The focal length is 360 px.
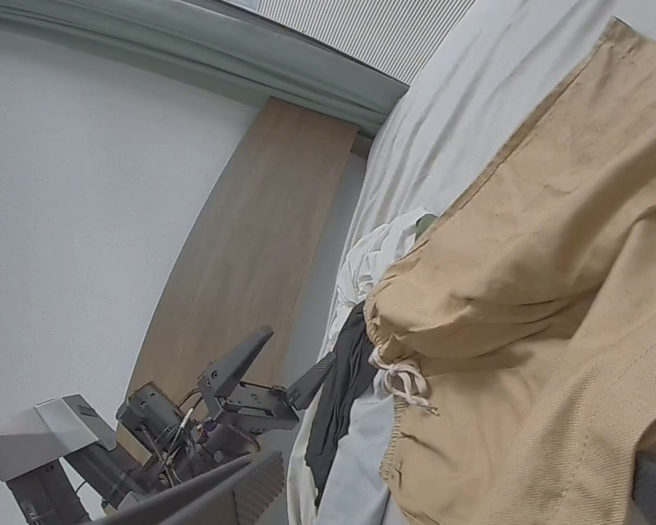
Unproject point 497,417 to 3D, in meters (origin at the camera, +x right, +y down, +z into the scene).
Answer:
(0.130, 0.126, 0.249)

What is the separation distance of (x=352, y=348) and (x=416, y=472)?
0.251 meters

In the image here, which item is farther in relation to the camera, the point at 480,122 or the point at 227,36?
the point at 227,36

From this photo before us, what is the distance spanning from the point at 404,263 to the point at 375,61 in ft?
3.608

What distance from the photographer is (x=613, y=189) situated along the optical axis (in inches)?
5.59

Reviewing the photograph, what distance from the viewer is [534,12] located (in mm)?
414

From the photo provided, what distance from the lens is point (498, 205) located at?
1.161 feet

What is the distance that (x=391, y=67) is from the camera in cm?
129.1

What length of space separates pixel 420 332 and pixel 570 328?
0.452 ft

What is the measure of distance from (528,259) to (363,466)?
0.381 meters

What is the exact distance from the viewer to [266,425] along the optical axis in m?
0.353

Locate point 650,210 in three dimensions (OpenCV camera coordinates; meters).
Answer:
(0.153, -0.028, 0.126)

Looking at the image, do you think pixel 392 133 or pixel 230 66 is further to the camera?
pixel 230 66

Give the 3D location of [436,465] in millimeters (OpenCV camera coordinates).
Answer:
(94, 195, 302)

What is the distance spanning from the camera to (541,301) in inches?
7.85

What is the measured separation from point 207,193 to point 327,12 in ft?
2.519

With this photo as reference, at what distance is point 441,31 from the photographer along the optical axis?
1088 millimetres

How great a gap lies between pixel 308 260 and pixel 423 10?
0.929 meters

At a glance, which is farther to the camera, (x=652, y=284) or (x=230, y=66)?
(x=230, y=66)

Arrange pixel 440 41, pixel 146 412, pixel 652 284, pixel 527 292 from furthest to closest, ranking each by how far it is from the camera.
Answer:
pixel 440 41
pixel 146 412
pixel 527 292
pixel 652 284

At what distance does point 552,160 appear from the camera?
0.279 m

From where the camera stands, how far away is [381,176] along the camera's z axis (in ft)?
3.426

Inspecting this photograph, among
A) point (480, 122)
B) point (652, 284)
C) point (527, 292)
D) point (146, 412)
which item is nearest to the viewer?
point (652, 284)
